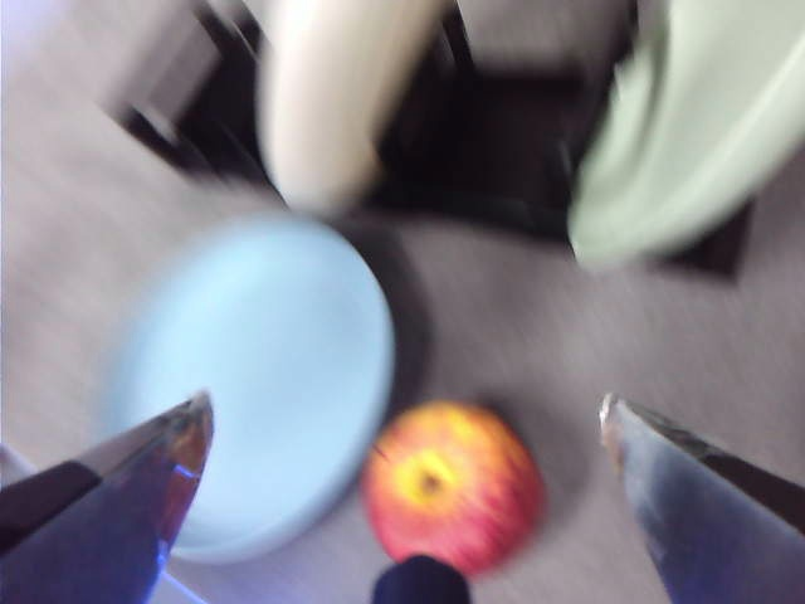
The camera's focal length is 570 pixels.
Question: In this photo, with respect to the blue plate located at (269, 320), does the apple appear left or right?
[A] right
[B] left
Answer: [A]

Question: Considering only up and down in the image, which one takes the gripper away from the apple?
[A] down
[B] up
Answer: [B]

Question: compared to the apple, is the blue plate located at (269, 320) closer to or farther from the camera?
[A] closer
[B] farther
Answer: [B]

